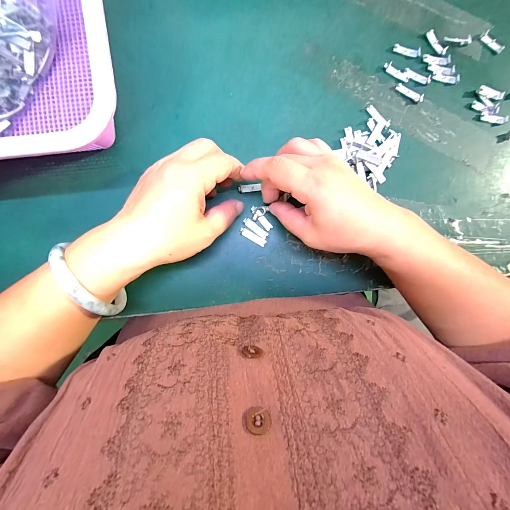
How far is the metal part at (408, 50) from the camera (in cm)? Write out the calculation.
Opposite edges: (392, 48), (420, 54)
Real size: about 3.1 cm
Size in pixels = sqrt((420 - 392)^2 + (54 - 48)^2) = 29 px
Focal length: about 260 px
Depth = focal length * real size / size in pixels = 260 * 3.1 / 29 = 27.8 cm
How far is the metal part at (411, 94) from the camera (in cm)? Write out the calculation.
Opposite edges: (395, 87), (423, 100)
Real size: about 3.3 cm
Size in pixels = sqrt((423 - 395)^2 + (100 - 87)^2) = 31 px
Depth = focal length * real size / size in pixels = 260 * 3.3 / 31 = 27.7 cm
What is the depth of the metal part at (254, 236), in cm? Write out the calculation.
Opposite edges: (240, 229), (265, 244)
Real size: about 2.9 cm
Size in pixels = sqrt((265 - 240)^2 + (244 - 229)^2) = 29 px
Depth = focal length * real size / size in pixels = 260 * 2.9 / 29 = 26.0 cm
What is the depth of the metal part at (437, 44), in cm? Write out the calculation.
Opposite edges: (426, 32), (445, 54)
Real size: about 3.1 cm
Size in pixels = sqrt((445 - 426)^2 + (54 - 32)^2) = 29 px
Depth = focal length * real size / size in pixels = 260 * 3.1 / 29 = 27.8 cm
